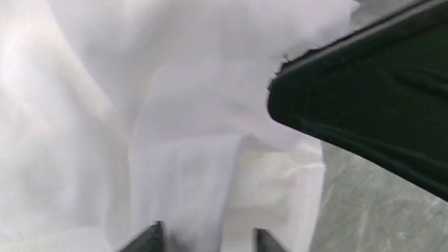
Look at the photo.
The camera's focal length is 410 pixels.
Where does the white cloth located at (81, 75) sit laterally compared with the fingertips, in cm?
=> Left: 6 cm.
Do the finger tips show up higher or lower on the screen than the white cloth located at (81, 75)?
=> Lower.
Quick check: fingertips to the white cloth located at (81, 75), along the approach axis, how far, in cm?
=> 7 cm.
